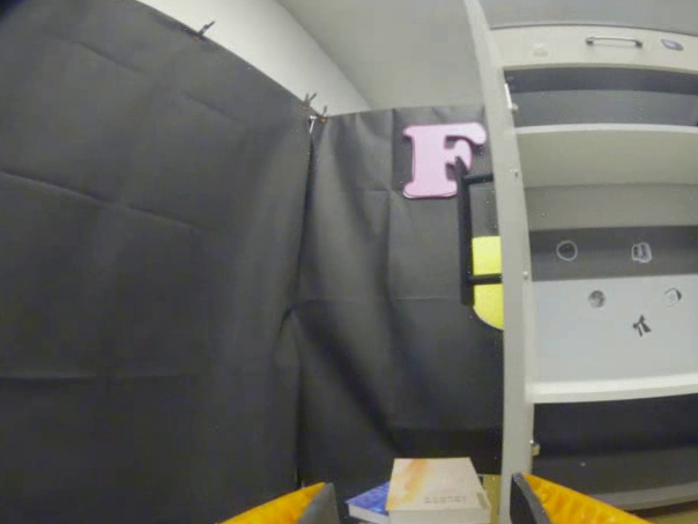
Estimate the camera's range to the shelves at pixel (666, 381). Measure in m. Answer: 0.386 metres
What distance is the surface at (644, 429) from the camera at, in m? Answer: 0.485 metres
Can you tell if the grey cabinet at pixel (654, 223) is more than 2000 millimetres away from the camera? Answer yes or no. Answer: No
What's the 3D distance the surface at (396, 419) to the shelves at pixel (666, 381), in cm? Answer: 77.3 centimetres
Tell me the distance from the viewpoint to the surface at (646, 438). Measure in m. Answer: 0.470 metres
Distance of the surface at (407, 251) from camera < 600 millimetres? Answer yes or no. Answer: No
